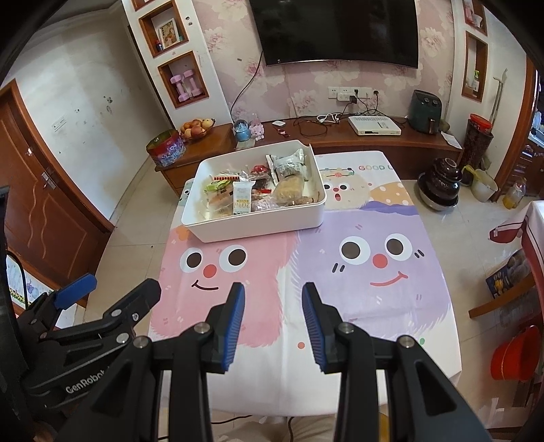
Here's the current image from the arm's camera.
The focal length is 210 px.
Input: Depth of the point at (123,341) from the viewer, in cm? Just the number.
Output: 6.8
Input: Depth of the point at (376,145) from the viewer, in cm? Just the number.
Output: 110.7
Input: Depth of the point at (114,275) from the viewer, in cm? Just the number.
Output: 135.8
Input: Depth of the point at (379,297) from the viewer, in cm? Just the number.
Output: 33.5
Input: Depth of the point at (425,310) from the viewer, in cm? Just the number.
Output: 29.4
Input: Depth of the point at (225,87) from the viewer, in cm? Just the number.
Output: 119.2
